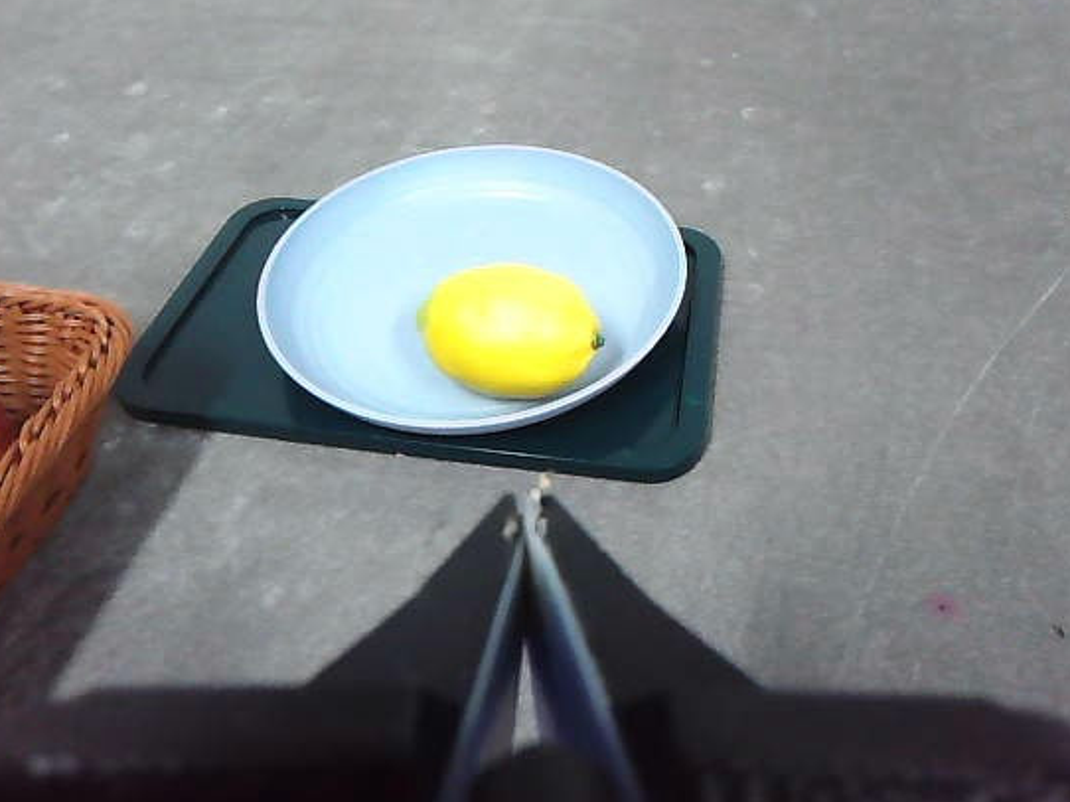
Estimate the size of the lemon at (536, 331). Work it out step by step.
Physical size ≈ 7.3 cm
Edges: (421, 331), (601, 331)
Size in pixels = 601 - 421 = 180 px
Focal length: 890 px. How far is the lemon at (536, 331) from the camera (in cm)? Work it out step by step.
Distance from the camera = focal length × physical size / size in pixels = 890 × 7.3 / 180 = 36.1 cm
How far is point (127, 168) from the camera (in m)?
0.548
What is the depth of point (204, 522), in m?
0.354
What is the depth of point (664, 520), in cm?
34.2
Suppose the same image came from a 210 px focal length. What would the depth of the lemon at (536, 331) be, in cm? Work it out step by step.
Distance from the camera = focal length × physical size / size in pixels = 210 × 7.3 / 180 = 8.5 cm
